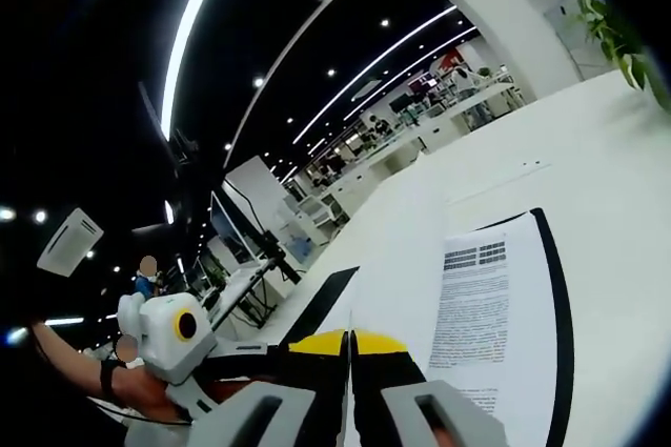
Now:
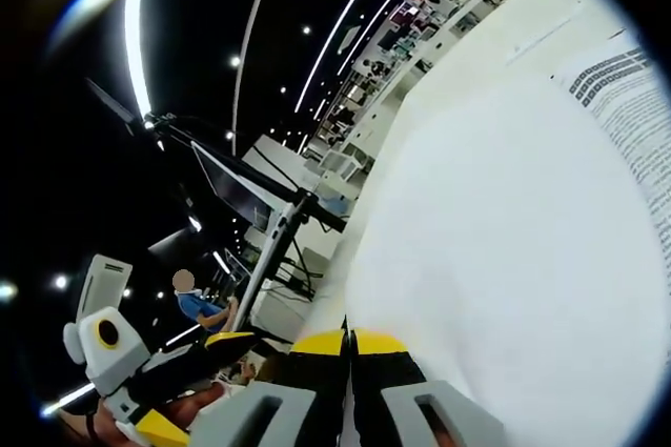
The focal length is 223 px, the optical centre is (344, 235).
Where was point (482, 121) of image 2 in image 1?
[388, 255]
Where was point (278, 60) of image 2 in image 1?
[295, 91]
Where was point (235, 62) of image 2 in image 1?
[258, 82]
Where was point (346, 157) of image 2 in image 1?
[323, 205]
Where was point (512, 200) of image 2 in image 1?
[363, 309]
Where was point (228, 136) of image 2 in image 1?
[226, 147]
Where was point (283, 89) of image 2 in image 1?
[290, 120]
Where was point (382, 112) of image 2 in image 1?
[367, 175]
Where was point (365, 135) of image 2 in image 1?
[346, 191]
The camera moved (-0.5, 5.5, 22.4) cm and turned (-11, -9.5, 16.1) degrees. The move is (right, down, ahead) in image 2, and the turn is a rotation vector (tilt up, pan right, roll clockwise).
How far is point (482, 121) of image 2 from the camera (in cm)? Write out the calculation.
Match in image 1: (388, 255)
Lens distortion: too large to triangulate
Depth: about 19.9 cm
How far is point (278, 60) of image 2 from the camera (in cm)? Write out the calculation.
Match in image 1: (295, 91)
Lens distortion: too large to triangulate
Depth: about 306.4 cm
